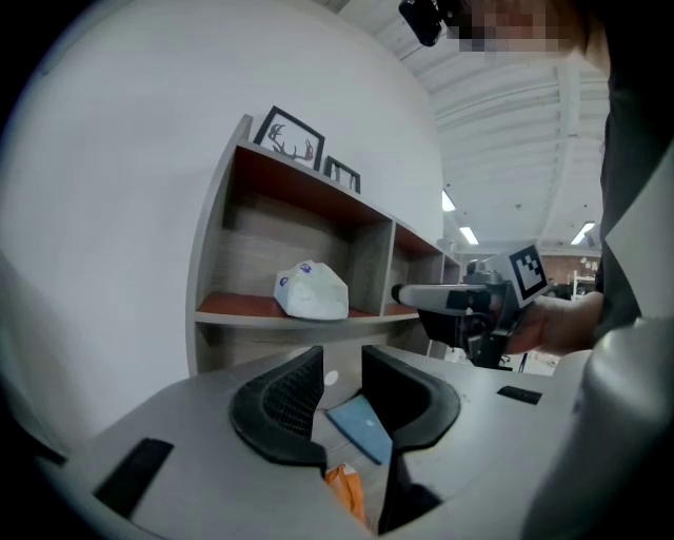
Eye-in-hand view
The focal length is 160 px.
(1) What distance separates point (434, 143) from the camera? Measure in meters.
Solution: 0.796 m
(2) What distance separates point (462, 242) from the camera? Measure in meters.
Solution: 3.935 m
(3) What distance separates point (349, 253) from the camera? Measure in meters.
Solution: 0.421 m
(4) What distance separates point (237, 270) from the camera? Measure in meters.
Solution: 0.269 m
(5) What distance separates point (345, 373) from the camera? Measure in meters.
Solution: 0.442 m
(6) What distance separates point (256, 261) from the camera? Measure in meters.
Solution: 0.289 m
